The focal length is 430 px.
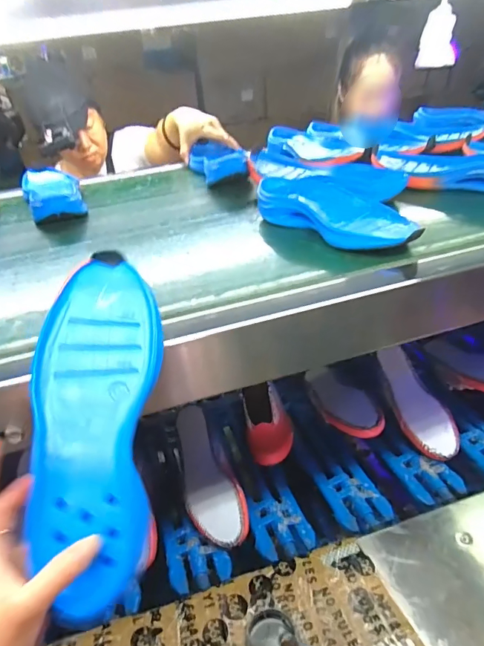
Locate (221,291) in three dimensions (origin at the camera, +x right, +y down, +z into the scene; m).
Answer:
(-0.023, -0.031, 0.476)

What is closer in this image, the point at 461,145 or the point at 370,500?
the point at 370,500

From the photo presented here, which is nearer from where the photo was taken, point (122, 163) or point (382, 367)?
point (382, 367)

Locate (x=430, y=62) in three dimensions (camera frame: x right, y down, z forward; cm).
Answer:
(49.5, -67.3, 123.2)

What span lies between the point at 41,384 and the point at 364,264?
0.373 m

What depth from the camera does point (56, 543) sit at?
0.296 m

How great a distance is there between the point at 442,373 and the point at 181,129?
739 millimetres

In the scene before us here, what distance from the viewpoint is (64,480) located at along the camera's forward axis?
31.6 centimetres

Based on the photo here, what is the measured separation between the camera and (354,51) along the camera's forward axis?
4.163ft

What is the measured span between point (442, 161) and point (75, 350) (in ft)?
2.219

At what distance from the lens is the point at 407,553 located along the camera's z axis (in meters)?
0.569

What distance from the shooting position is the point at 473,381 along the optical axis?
0.787 metres

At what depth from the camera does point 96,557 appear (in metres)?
0.289

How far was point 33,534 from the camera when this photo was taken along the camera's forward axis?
29.3cm

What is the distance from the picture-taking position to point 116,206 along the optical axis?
2.600 ft

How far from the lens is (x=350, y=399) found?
77.7 centimetres

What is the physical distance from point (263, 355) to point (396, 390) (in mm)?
272

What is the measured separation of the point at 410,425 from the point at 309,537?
279 millimetres

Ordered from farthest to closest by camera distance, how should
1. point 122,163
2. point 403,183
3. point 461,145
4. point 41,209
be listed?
point 122,163
point 461,145
point 41,209
point 403,183

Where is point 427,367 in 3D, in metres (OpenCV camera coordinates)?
(0.386, 0.099, 0.887)

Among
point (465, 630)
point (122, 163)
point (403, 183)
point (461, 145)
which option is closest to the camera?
point (465, 630)

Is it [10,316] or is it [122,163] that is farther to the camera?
[122,163]

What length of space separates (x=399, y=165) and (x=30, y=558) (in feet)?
2.521
